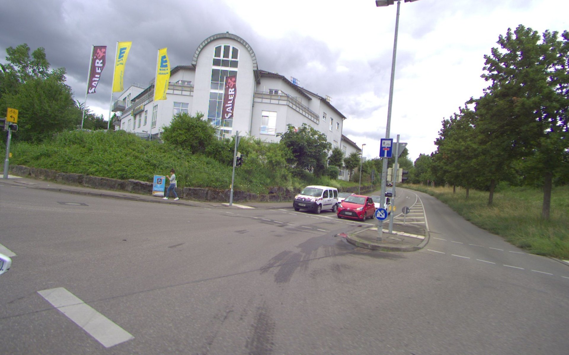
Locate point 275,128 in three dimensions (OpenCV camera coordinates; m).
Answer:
(-1.35, -7.03, 37.64)

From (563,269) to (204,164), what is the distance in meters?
18.9

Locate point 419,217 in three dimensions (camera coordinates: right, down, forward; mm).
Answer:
(11018, 2561, 24077)

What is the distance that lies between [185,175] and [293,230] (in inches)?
384

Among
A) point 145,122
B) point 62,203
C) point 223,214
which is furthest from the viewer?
point 145,122

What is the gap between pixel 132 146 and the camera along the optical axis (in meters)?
18.5

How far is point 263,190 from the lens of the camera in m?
22.6

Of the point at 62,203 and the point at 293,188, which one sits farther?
the point at 293,188

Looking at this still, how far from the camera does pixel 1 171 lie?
15.8m

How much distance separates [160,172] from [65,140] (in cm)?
686

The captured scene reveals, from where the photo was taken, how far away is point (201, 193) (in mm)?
17843

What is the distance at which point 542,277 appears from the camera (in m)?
8.04

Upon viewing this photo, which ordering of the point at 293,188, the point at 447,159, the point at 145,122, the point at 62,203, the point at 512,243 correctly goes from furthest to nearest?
the point at 145,122
the point at 447,159
the point at 293,188
the point at 512,243
the point at 62,203

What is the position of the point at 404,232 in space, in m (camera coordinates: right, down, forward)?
(5.90, 2.22, 14.46)

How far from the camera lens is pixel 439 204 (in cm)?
4133

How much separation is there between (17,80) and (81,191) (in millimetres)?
17436

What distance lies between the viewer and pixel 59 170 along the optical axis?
52.5ft

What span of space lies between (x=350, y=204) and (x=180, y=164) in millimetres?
11203

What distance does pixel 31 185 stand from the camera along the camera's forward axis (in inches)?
511

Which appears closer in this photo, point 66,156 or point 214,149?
point 66,156

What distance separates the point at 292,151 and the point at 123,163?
16.7 m

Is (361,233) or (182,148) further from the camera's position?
(182,148)

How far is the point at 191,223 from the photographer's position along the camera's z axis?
928cm
